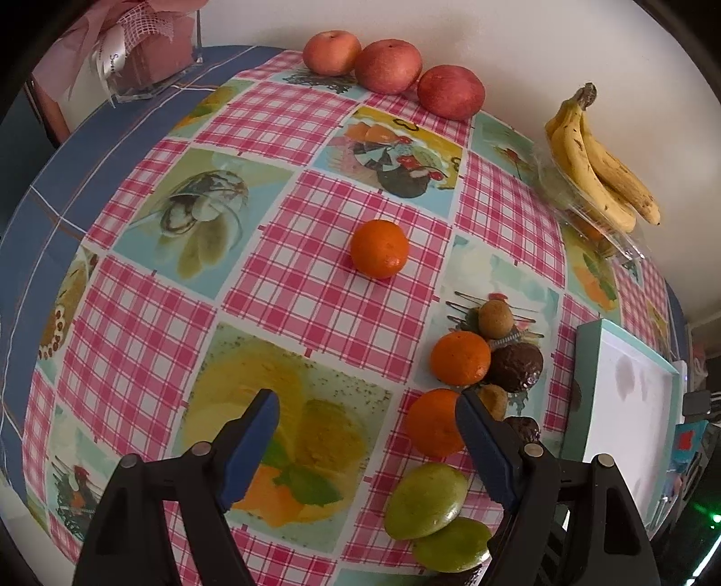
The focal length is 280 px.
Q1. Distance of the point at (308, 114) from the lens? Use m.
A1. I'd estimate 0.204 metres.

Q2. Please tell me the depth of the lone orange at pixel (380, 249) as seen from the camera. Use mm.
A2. It's about 152 millimetres away.

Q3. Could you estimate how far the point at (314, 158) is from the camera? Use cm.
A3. That's 19.1 centimetres.

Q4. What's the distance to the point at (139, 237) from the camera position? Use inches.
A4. Roughly 5.9 inches from the viewpoint.

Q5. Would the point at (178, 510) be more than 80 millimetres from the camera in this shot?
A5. yes

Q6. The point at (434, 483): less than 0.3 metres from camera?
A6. yes

